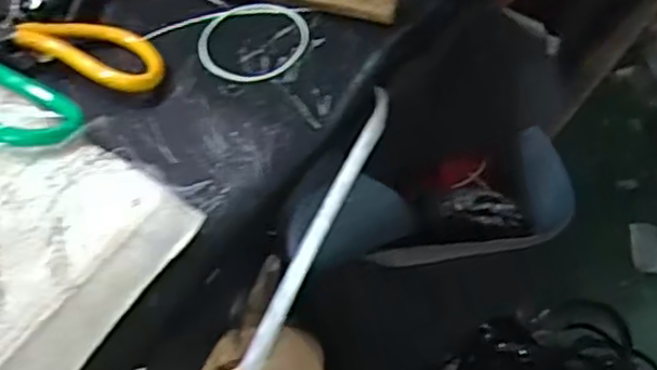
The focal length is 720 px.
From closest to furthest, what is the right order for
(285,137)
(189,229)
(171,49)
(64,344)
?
(64,344)
(189,229)
(285,137)
(171,49)

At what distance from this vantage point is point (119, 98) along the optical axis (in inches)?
17.72

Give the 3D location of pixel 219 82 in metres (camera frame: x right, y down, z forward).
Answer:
(-0.070, -0.066, 0.458)

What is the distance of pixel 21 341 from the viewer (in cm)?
33.3

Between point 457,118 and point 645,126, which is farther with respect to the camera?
point 645,126

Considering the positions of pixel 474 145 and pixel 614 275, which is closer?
pixel 474 145

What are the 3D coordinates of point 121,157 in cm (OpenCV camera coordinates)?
(-11.5, -1.5, 39.5)

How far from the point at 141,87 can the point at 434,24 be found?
21.4 cm

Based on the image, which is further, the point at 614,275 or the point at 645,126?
the point at 645,126

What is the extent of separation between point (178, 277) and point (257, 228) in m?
0.055

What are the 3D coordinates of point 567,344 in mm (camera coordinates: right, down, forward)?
(341, 227, 1045)

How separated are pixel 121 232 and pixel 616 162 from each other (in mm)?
1077

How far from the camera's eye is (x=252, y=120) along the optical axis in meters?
0.438

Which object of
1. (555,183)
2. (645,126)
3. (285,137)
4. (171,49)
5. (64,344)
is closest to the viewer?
(64,344)

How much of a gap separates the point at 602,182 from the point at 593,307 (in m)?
0.232

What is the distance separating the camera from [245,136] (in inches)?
16.94

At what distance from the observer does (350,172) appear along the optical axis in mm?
419

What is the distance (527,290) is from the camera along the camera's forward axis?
107.4cm

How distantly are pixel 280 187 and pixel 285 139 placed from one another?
3.1cm

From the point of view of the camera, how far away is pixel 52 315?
34.1 cm

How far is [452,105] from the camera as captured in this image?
0.564 meters

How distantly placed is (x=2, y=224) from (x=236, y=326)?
0.144 meters

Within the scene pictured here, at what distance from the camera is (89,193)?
0.379 metres
